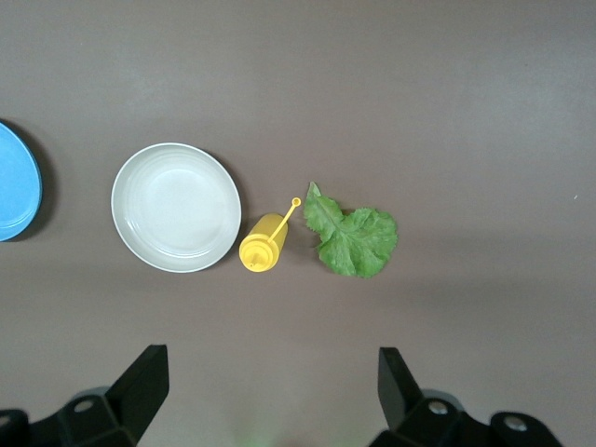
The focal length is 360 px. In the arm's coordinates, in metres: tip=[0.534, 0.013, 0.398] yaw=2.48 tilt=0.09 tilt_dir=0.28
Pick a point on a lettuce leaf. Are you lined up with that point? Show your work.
Lettuce leaf: pixel (358, 241)
Going straight down, the gripper lands at: (304, 215)
Offset right in the picture ≈ 0.083 m
Offset up in the picture ≈ -0.038 m
Picture right, in the arm's axes = (cos(yaw), sin(yaw)) = (cos(2.48), sin(2.48)) = (-0.789, 0.614)
Picture up, in the arm's axes = (-sin(yaw), cos(yaw)) = (-0.614, -0.789)
Move = offset right × picture right + offset up × picture up = 0.083 × (-0.789, 0.614) + (-0.038) × (-0.614, -0.789) = (-0.042, 0.081) m
Target = tip + move = (0.534, 0.013) + (-0.042, 0.081) = (0.492, 0.094) m
Length of the move = √((-0.042)² + 0.081²) = 0.091 m
Lined up (within 0.02 m)? 0.091 ≥ 0.02, so no
